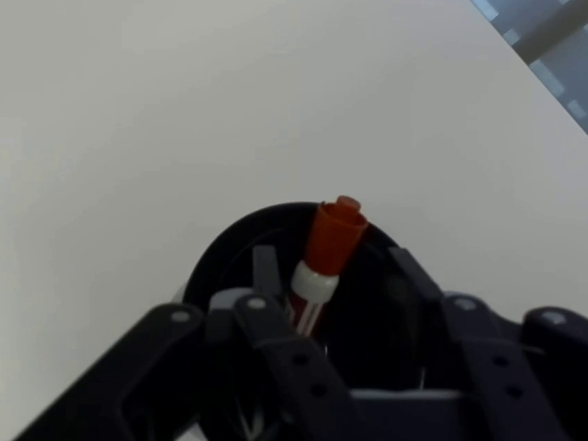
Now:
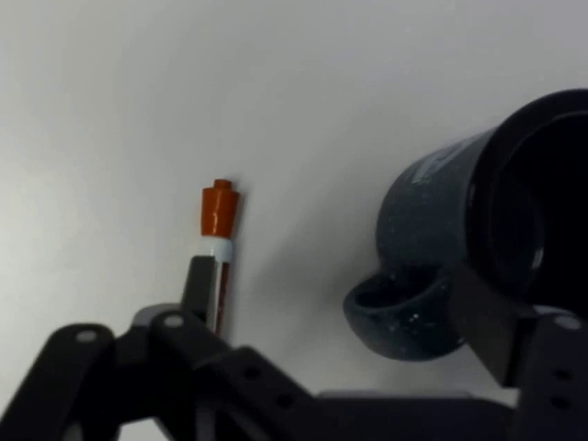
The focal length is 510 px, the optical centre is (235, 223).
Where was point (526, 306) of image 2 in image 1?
on the gripper
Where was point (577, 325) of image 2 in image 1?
on the gripper
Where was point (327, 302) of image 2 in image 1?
hidden
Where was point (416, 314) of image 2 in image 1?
moved
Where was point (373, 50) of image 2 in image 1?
[209, 161]
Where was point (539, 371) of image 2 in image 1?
on the gripper
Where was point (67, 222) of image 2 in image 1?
out of view
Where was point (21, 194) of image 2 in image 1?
out of view
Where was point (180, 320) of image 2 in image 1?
on the gripper
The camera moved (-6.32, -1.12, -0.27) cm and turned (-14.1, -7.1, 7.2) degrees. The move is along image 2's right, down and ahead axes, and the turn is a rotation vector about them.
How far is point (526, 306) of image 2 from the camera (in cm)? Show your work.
Same point in image 1: it moves with the camera, so can't triangulate
Depth by eye ≈ 12.8 cm
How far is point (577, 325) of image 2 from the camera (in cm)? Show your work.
Same point in image 1: it moves with the camera, so can't triangulate
Depth by eye ≈ 11.7 cm
